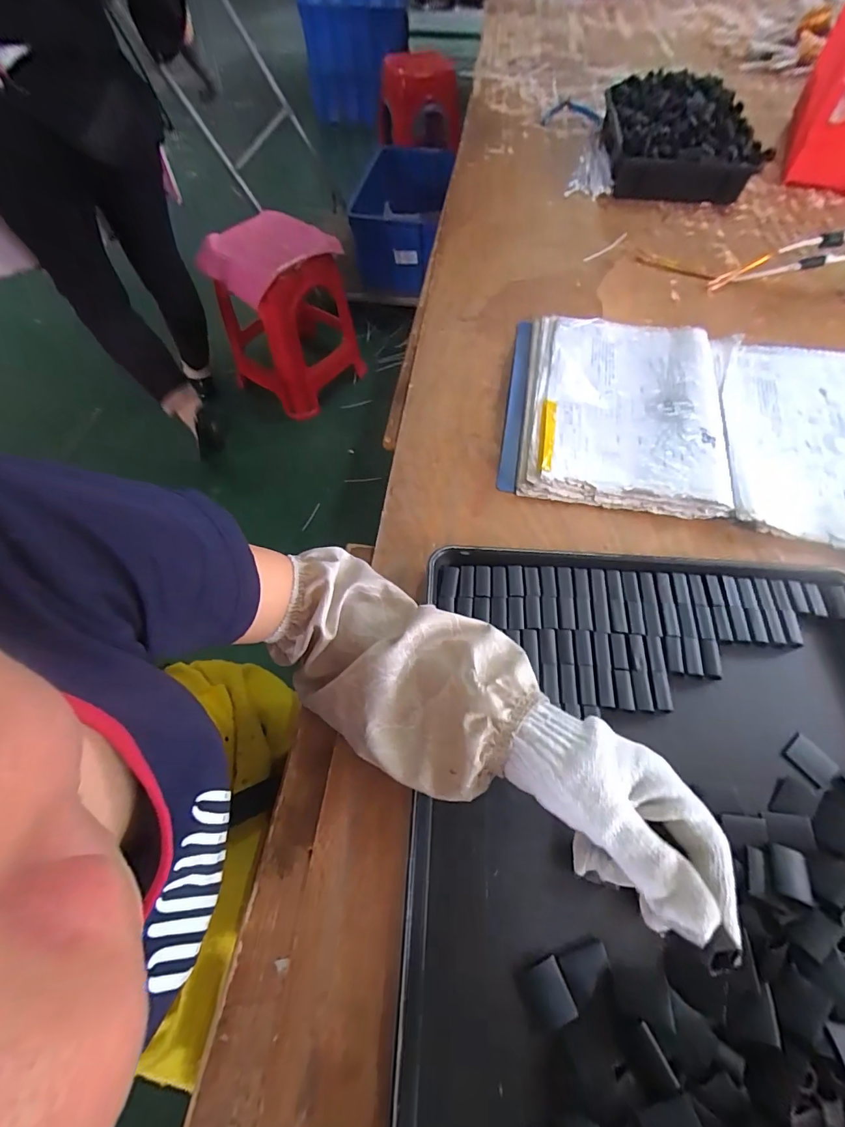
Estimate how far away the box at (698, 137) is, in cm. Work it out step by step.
Edges: (605, 151), (774, 151)
True span: about 32.8 cm
Span in the image = 774 - 605 = 169 px
Focal length: about 440 px
Depth = focal length * true span / span in the image = 440 * 32.8 / 169 = 85.4 cm
